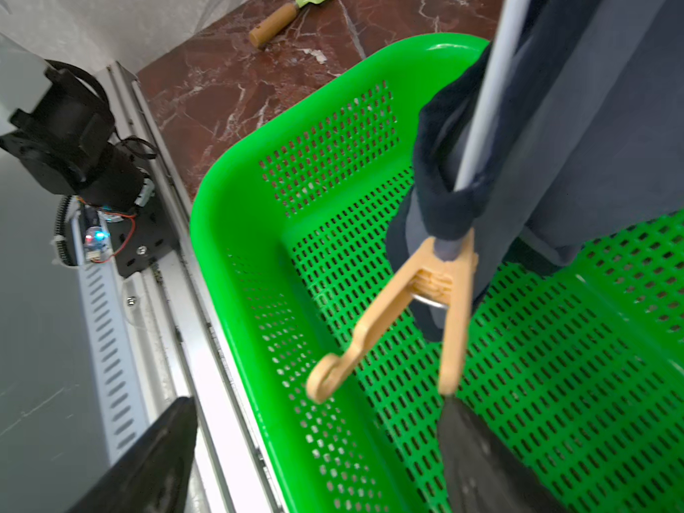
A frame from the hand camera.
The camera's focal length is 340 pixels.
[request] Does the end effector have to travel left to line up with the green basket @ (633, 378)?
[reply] No.
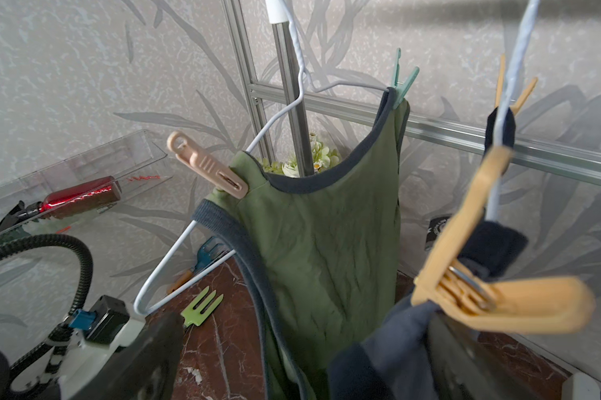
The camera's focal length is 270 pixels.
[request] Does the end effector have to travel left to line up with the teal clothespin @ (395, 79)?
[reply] No.
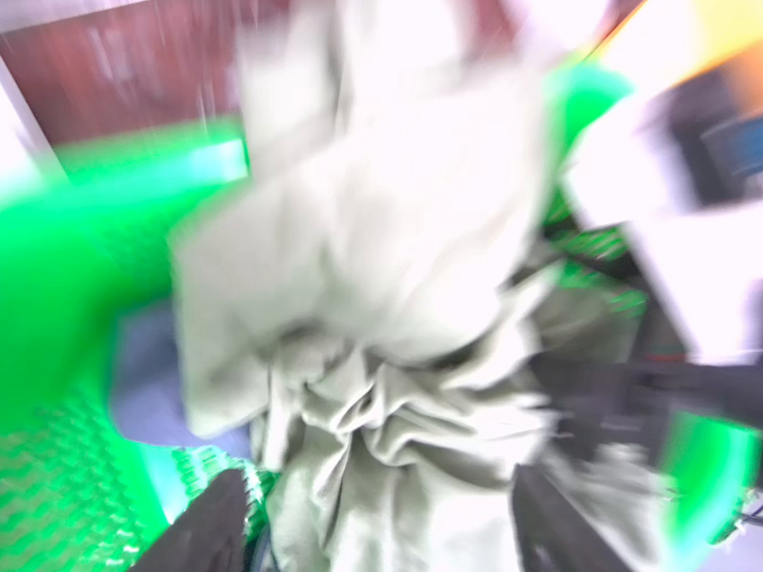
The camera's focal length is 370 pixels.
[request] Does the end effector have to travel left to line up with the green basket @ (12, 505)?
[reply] Yes.
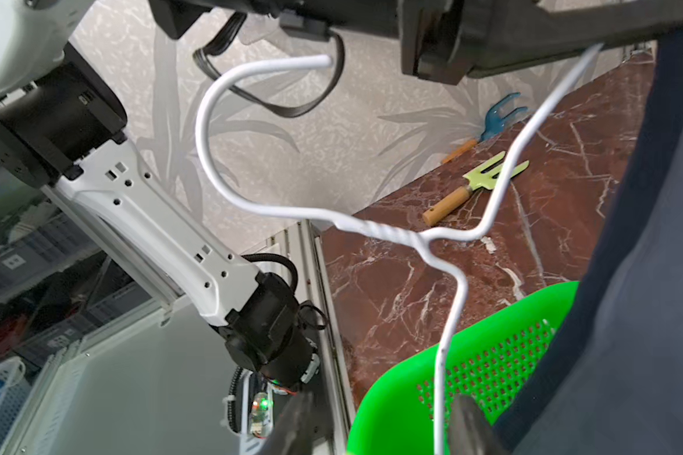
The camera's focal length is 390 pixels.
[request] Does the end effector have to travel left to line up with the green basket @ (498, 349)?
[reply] No.
